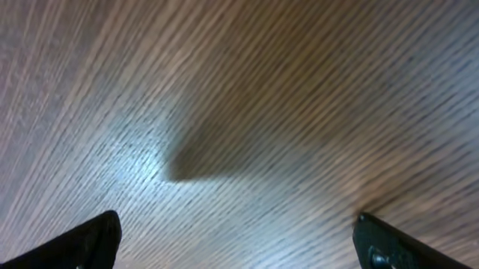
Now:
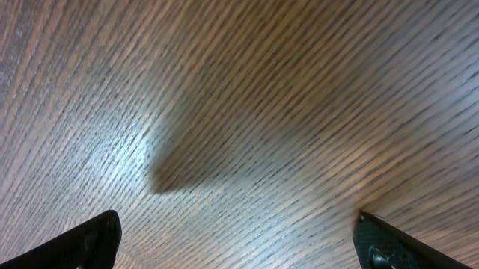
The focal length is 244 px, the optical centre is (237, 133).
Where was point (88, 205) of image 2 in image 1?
hidden
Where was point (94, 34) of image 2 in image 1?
[114, 98]
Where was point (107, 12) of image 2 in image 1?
[125, 83]
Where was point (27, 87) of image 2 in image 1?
[59, 135]
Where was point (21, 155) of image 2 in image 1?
[50, 188]
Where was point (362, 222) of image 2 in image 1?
on the gripper
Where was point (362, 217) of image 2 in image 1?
on the gripper
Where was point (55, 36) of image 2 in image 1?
[84, 98]
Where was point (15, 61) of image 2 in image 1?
[52, 116]
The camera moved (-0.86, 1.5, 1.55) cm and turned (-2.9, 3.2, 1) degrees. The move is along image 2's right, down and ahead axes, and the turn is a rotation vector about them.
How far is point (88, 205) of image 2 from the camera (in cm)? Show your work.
Match in image 1: hidden, so can't triangulate
Depth by eye: about 11.6 cm
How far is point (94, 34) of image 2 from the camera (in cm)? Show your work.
Match in image 1: (114, 98)
Lens distortion: small
With the camera's turn undone = (114, 98) rotated by (2.9, -3.2, -1) degrees = (95, 86)
Parallax in y = 86 - 34 = 52 px
Pixels from centre = 86 - 133 = -47 px
Depth = (focal length * move down - pixels from centre * move ahead) / parallax = (244 * 1.5 - (-47) * 1.55) / 52 = (366 - (-72.85)) / 52 = 438.85 / 52 = 8.4 cm
